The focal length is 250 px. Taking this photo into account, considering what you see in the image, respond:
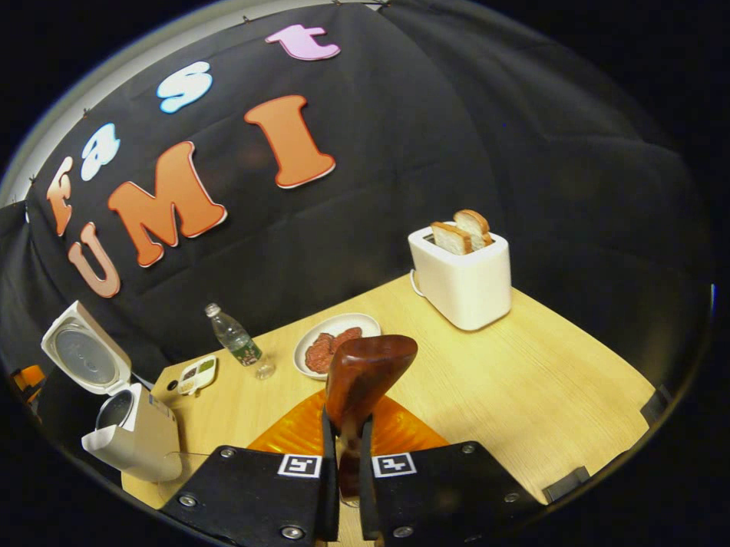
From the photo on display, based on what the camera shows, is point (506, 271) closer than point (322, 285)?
Yes

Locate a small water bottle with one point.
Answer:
[234, 340]

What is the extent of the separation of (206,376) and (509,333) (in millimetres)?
724

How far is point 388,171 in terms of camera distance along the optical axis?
0.581 meters

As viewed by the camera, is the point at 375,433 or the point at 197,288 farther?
the point at 197,288

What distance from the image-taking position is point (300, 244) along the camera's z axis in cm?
60.9

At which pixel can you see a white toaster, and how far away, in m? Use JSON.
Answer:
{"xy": [464, 278], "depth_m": 0.345}

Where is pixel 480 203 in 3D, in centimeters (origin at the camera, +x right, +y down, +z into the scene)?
(35.3, -23.8, 65.5)

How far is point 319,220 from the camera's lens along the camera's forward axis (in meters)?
0.596

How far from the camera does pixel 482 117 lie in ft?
1.583

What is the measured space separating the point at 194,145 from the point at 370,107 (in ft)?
1.542

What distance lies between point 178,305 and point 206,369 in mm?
245

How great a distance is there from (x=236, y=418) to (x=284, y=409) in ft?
0.400

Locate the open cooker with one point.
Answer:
(137, 435)

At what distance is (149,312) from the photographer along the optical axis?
0.574 m

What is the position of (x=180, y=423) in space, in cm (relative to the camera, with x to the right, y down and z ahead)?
(-43.9, 41.8, 35.7)

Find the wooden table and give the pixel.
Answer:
(541, 381)

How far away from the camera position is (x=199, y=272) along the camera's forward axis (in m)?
0.572

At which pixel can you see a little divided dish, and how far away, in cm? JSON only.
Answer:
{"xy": [196, 375], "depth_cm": 52.0}

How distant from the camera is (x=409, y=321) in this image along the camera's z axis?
495 mm

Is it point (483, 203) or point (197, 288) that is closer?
point (197, 288)

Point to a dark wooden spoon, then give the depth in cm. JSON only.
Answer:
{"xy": [366, 367], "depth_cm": 7.6}

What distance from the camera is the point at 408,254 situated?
0.685 metres
